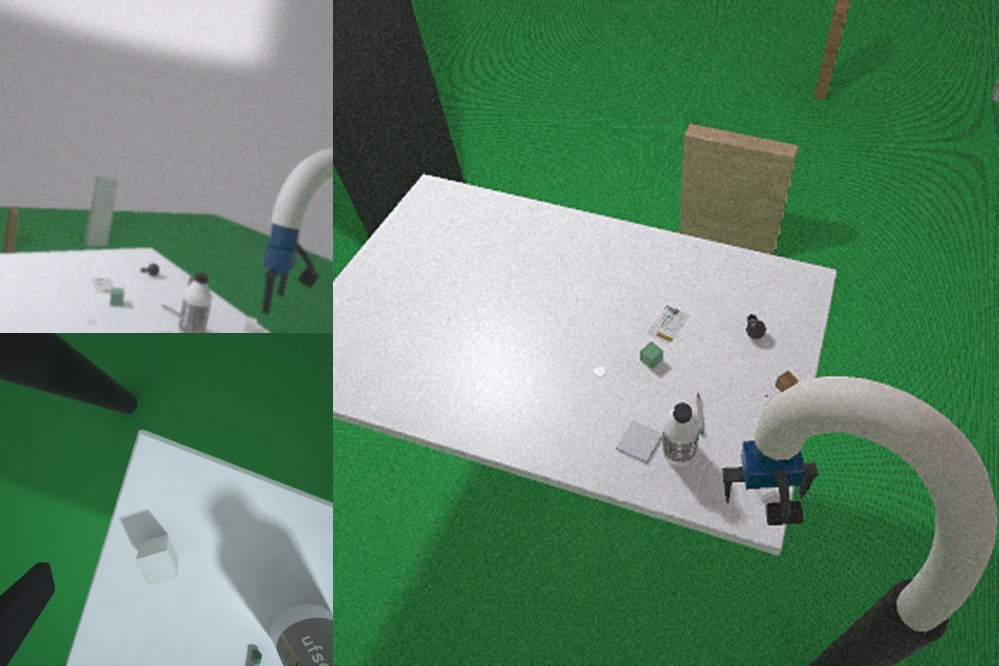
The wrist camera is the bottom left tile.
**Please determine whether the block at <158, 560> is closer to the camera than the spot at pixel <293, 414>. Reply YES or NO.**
YES.

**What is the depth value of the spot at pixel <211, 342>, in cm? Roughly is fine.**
86 cm.

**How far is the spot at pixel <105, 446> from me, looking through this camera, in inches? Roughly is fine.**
40 in.

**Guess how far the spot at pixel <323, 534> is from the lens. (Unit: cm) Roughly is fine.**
18 cm.

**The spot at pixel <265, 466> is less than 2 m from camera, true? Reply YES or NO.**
YES.

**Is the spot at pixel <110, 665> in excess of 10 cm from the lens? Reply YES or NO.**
YES.

